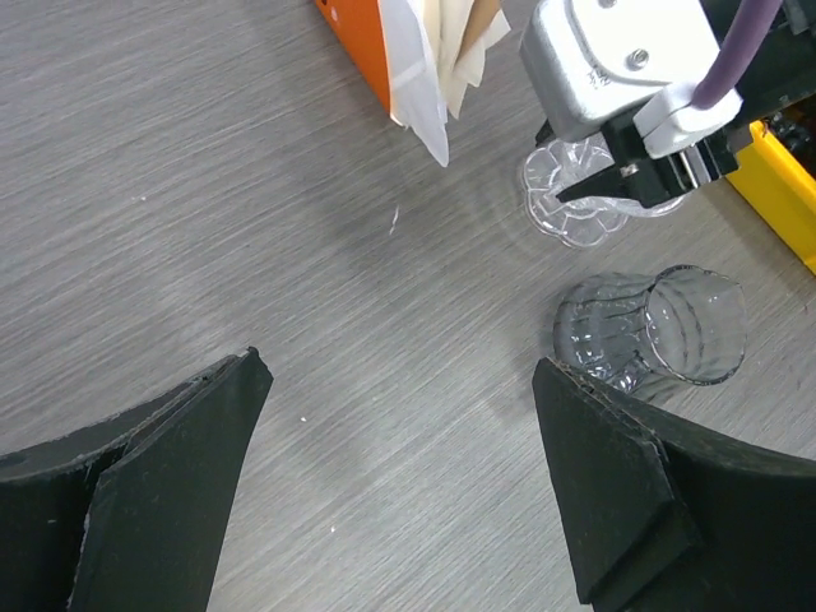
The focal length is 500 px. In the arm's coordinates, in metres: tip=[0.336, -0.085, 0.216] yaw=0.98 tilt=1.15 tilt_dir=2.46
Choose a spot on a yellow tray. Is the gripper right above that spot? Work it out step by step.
Yellow tray: pixel (774, 184)
Where the gripper would land: (342, 411)
Gap right in the image ≈ 0.358 m
Gap up in the image ≈ 0.190 m
Image right, in the arm's axes = (cos(yaw), sin(yaw)) = (cos(0.98), sin(0.98)) = (0.557, 0.830)
Image up, in the arm's axes = (-sin(yaw), cos(yaw)) = (-0.830, 0.557)
Move = gap right × image right + gap up × image up = 0.358 × (0.557, 0.830) + 0.190 × (-0.830, 0.557) = (0.042, 0.403) m
New position = tip + move = (0.336, -0.085) + (0.042, 0.403) = (0.378, 0.318) m
Length of the move = √(0.042² + 0.403²) = 0.405 m
Lined up (within 0.02 m)? 0.405 ≥ 0.02, so no
